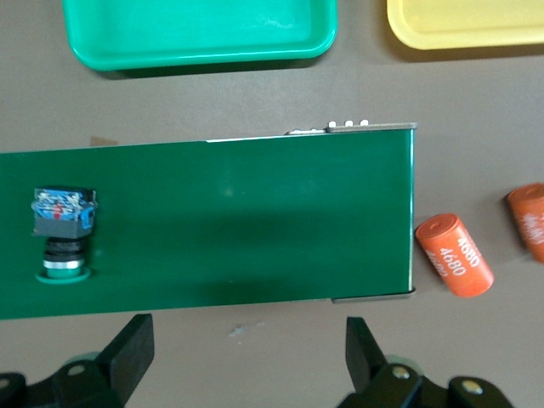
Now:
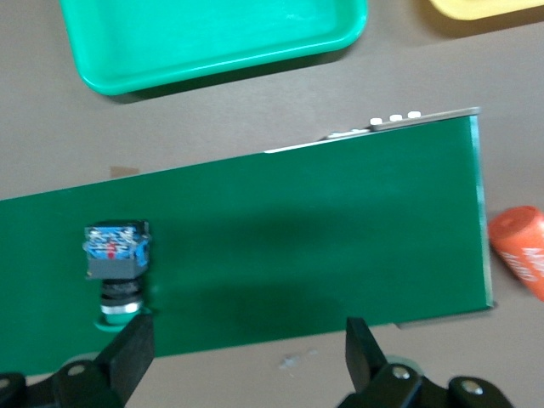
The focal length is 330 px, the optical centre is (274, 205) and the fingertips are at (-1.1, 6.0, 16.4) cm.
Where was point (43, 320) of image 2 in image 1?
out of view
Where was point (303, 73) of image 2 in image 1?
[278, 74]
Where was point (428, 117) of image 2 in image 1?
[375, 126]
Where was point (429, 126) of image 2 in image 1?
[374, 134]
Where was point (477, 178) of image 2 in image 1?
[409, 184]
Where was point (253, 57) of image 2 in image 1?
[235, 54]
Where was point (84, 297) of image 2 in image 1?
[28, 251]
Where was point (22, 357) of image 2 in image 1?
out of view
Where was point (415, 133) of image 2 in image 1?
[362, 138]
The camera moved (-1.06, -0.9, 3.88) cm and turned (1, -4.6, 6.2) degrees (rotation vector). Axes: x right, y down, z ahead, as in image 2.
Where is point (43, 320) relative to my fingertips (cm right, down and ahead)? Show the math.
Same point in image 1: out of view, so can't triangulate
Depth ≈ 26.9 cm
Right of the camera ≈ -19.0 cm
Down from the camera ≈ 9.5 cm
From the fingertips = (right, down, depth) − fingertips = (-19.0, 9.5, 26.9) − (-1.1, 6.0, 16.4) = (-17.9, 3.5, 10.5) cm
Between the fingers? no
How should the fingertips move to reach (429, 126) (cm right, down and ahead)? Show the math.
Same point in image 1: (374, 134)
Lens distortion: small
Without the rotation = (374, 134) rotated by (-1, 4.6, -6.2) degrees = (395, 126)
Parallax in x = 395 − 429 = -34 px
Pixels from centre = 395 − 274 = 121 px
Depth = (focal length × move right − pixels from centre × move ahead) ÷ parallax = (330 × (-1.06) − 121 × 3.88) ÷ (-34) = (-349.8 − 469.48) ÷ (-34) = -819.28 ÷ (-34) = 24.1 cm
Right of the camera ≈ 11.5 cm
Down from the camera ≈ -5.8 cm
From the fingertips = (right, down, depth) − fingertips = (11.5, -5.8, 24.1) − (-1.1, 6.0, 16.4) = (12.6, -11.8, 7.7) cm
Between the fingers? no
